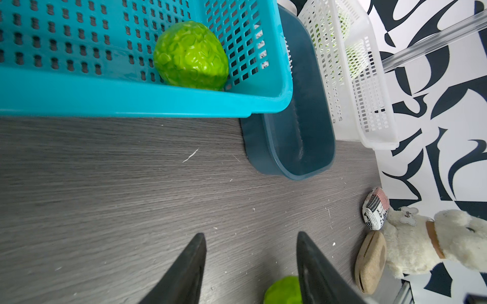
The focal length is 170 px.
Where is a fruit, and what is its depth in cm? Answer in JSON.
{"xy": [190, 57], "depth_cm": 15.1}
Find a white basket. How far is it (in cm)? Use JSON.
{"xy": [359, 125], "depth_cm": 27.0}
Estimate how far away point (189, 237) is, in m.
0.183
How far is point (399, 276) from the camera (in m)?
0.431
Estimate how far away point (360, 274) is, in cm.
35.1
